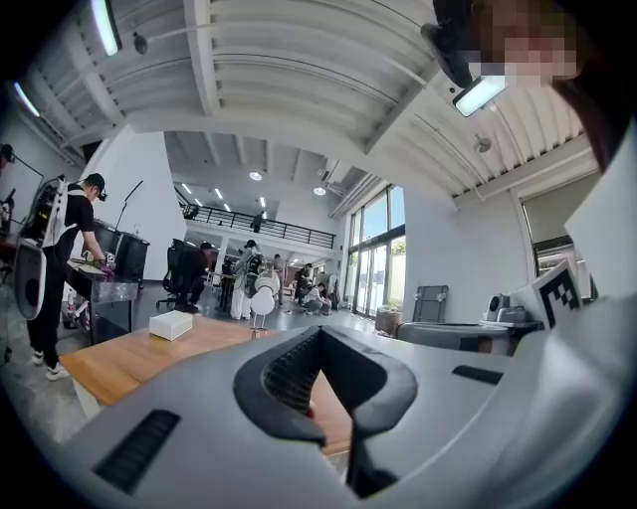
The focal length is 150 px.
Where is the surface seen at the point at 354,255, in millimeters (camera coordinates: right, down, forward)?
(1540, 82, 6146)

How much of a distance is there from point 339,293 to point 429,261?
13.456ft

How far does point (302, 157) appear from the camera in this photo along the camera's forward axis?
566.0 centimetres

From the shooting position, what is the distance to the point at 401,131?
1.292 metres

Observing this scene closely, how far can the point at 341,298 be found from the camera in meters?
6.103

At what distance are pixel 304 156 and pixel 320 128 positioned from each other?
496.7 centimetres

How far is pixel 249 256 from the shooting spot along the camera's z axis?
8.618ft

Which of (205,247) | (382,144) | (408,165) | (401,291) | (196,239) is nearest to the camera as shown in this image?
(382,144)

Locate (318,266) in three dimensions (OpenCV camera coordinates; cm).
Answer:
(6.5, 67.7, 782.7)

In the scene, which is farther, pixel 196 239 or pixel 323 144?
pixel 196 239

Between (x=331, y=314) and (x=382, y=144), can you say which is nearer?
(x=382, y=144)

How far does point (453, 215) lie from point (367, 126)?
7.167 feet

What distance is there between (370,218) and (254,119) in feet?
16.741

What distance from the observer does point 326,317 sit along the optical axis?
4116 mm

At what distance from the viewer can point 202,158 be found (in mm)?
5549

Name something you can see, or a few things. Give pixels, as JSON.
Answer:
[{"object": "lamp", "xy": [263, 301]}]

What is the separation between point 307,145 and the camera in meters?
1.474

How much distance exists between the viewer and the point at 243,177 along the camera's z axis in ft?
21.291
